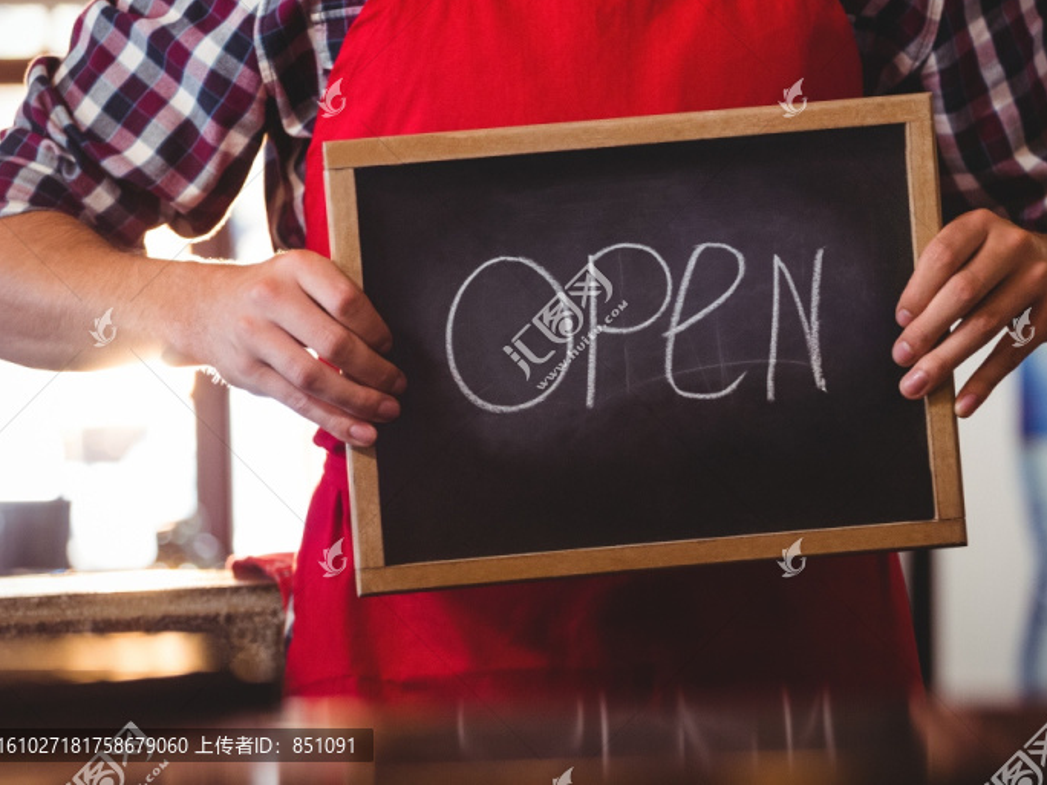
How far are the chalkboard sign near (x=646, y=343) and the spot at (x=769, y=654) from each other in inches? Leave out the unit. 10.5
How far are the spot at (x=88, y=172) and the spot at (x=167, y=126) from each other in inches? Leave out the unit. 2.9
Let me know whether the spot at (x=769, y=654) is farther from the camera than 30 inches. Yes
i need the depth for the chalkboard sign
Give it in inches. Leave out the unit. 42.4
